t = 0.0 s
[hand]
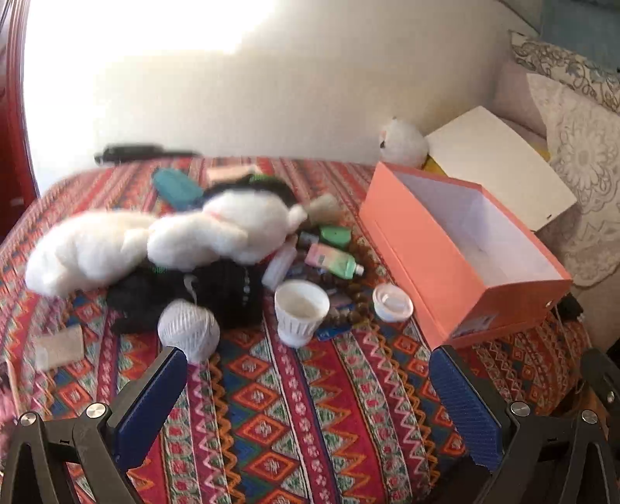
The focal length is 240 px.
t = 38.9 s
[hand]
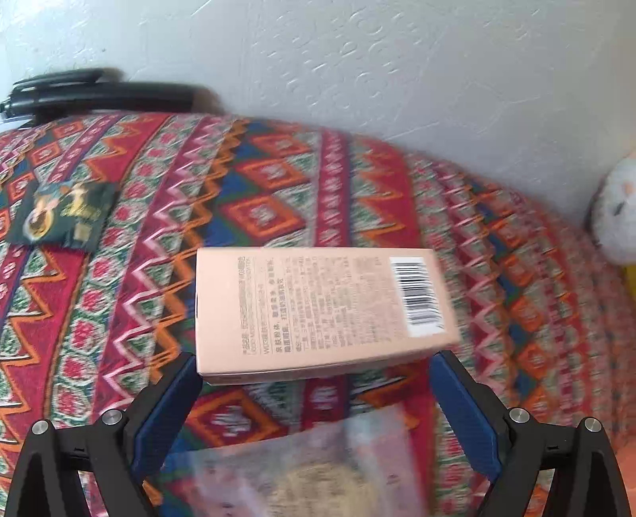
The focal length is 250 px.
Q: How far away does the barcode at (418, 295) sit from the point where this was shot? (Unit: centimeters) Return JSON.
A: {"answer_cm": 12.0}
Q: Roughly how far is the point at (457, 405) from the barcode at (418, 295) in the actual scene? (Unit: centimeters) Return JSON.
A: {"answer_cm": 6.3}
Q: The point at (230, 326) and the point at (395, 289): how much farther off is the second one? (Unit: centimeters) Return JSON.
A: {"answer_cm": 2.3}
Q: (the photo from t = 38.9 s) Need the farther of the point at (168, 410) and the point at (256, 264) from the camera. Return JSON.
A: {"answer": "point at (256, 264)"}
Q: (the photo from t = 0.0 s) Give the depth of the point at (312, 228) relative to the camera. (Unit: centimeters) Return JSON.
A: {"answer_cm": 43.1}
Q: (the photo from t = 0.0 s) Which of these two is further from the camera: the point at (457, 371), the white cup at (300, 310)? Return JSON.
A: {"answer": "white cup at (300, 310)"}
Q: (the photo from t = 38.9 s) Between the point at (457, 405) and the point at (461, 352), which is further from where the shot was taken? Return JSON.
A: {"answer": "point at (461, 352)"}
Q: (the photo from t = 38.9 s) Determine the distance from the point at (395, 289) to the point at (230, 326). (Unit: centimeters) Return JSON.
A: {"answer_cm": 7.9}
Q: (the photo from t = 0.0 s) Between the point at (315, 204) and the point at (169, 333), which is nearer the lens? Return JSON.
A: {"answer": "point at (169, 333)"}
